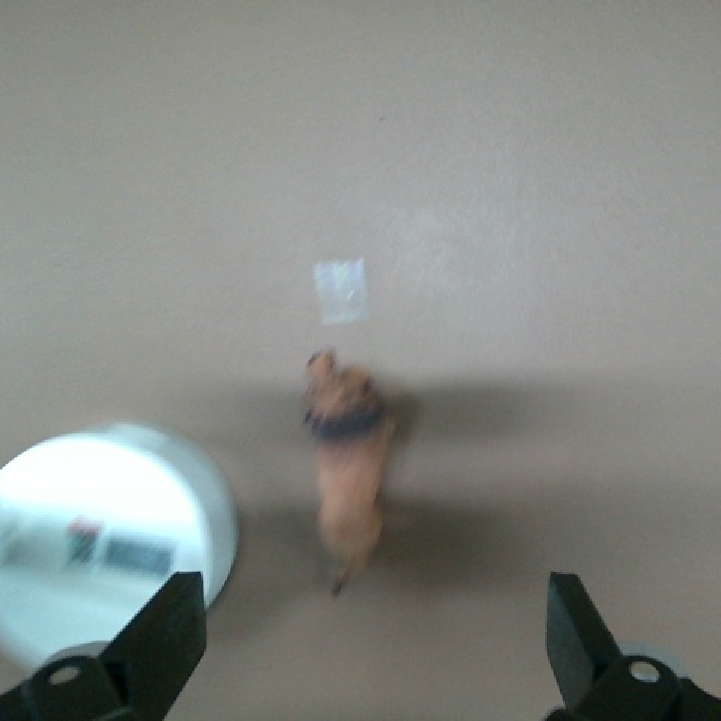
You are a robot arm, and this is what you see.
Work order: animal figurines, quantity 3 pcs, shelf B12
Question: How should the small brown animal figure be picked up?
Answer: Gently, by the middle of its body

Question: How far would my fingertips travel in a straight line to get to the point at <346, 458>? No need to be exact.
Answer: The Euclidean distance from the gripper fingertips to the point at <346, 458> is 83 millimetres.

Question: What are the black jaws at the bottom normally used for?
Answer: Gripping and picking up objects

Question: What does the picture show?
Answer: A blurry view past two black gripper jaws of a small brown animal figure with a dark band at its neck, near a clear patch and a round white object on a plain beige surface.

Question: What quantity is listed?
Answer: 3 pcs

